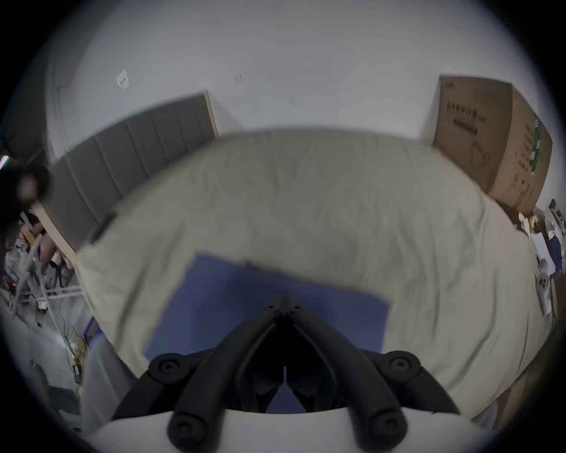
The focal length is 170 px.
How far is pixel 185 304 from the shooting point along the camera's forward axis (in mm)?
177

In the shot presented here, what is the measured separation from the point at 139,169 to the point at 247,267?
2.555ft

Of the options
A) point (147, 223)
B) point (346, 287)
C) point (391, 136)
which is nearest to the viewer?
point (346, 287)

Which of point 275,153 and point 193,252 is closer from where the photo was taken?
point 193,252

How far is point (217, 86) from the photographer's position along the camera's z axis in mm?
821

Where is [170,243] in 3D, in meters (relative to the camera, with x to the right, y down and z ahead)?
(-0.209, 0.031, 0.266)

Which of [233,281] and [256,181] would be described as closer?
[233,281]

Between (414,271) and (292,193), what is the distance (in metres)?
0.260

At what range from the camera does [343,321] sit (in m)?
0.149

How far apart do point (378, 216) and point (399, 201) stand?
0.276 ft

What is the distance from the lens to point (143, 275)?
0.214 m

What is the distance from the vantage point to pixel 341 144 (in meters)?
0.565

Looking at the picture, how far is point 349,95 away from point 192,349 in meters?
1.165

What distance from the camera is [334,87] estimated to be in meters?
0.709

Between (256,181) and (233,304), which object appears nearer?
(233,304)

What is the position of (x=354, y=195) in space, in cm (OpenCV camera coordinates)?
(14.3, -6.2, 31.5)

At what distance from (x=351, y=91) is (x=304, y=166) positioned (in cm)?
73.6

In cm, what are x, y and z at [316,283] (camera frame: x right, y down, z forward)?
(4.1, 6.8, 19.2)

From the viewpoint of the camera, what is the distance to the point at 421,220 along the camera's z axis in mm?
246

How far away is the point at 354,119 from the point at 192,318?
1.124 m

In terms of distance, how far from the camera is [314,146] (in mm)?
560

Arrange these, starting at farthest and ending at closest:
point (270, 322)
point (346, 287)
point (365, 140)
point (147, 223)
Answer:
point (365, 140)
point (147, 223)
point (346, 287)
point (270, 322)

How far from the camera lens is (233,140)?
782 mm
